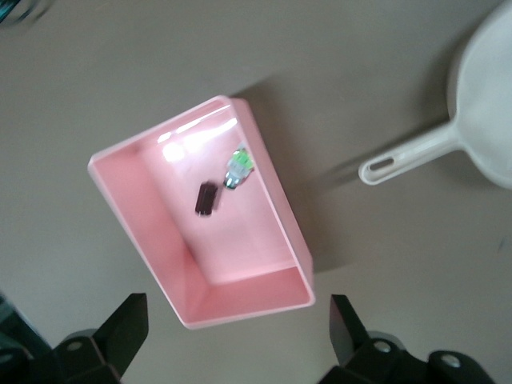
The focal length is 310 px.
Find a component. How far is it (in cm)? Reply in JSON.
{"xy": [236, 167], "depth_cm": 47.7}
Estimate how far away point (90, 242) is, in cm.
65.1
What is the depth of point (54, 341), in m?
0.809
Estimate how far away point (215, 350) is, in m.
0.687
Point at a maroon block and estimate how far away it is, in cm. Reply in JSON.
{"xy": [206, 198], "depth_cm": 52.0}
